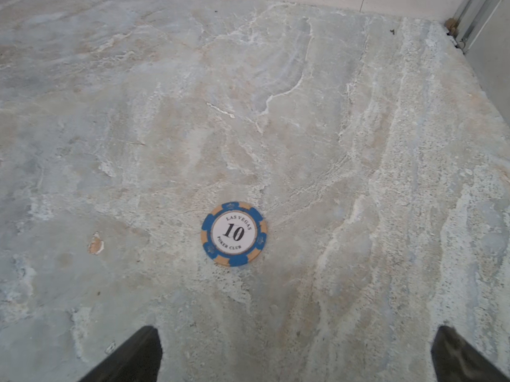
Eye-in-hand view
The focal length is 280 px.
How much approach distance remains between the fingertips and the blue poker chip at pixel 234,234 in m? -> 0.083 m.
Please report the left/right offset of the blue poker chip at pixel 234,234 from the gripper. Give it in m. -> 0.032 m left.
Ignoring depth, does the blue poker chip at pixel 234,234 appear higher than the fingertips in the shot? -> Yes.
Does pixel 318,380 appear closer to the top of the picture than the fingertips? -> No.
